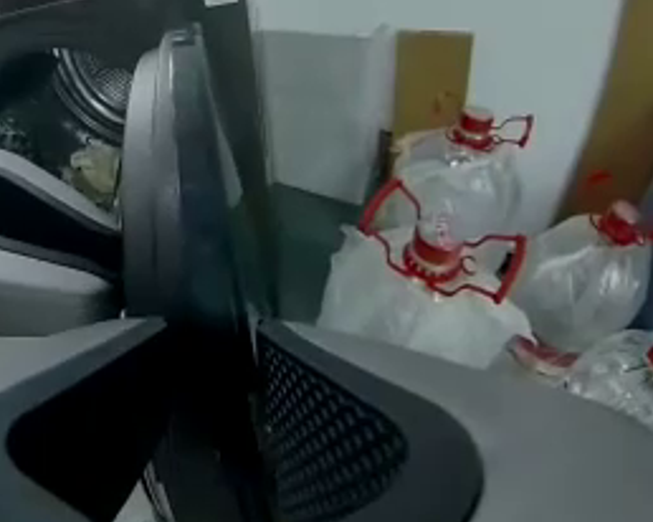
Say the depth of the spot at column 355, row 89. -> 85.5 centimetres, roughly.
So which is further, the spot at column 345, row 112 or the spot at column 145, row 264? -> The more distant is the spot at column 345, row 112.
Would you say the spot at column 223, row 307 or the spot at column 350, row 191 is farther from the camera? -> It's the spot at column 350, row 191.
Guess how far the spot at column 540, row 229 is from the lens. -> I'd say 119.0 centimetres.
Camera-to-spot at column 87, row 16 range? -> I'd say 32.1 centimetres.
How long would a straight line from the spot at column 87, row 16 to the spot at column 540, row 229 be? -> Best guess: 129.2 centimetres.
